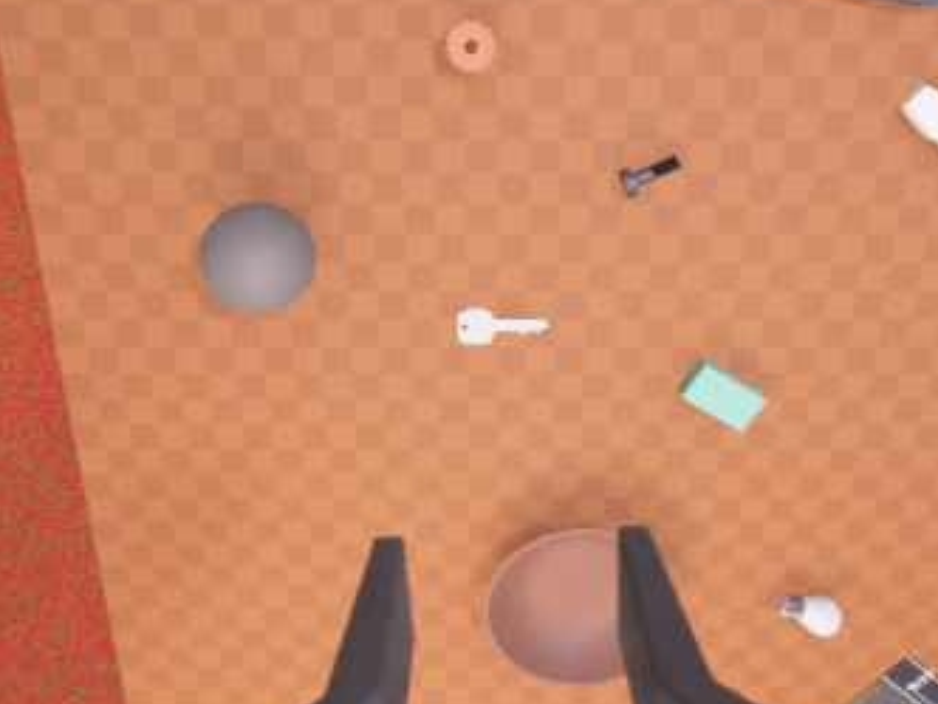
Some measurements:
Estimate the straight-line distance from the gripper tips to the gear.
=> 30.2 cm
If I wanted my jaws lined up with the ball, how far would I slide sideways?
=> Left by 11.0 cm
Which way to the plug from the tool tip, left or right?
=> Right
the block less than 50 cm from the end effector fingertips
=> Yes
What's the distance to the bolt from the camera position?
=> 39.3 cm
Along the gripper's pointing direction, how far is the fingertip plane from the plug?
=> 30.3 cm
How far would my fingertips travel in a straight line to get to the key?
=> 32.4 cm
